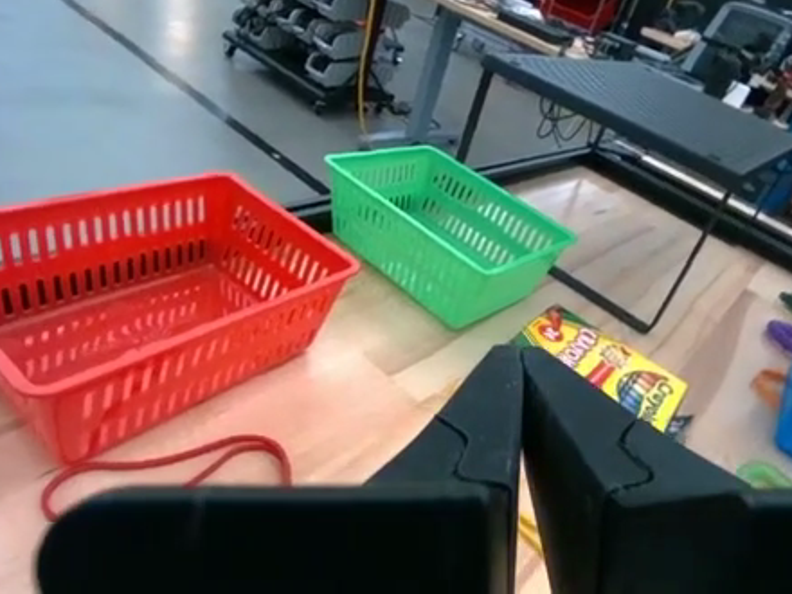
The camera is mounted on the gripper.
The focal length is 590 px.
1. The yellow crayon box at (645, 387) — how much sideways and how much up or down to line up? No need to be exact.
The offset is 0.09 metres right and 0.12 metres down.
2. The distance from the gripper fingertips to the green basket at (472, 233) is what? No need to be exact.
0.35 metres, roughly.
3. Depth of the yellow crayon box from the viewer? No need to be exact.
Around 0.34 metres.
4. Quick one: fingertip distance to the red basket at (132, 296)? No need to be exact.
Roughly 0.27 metres.
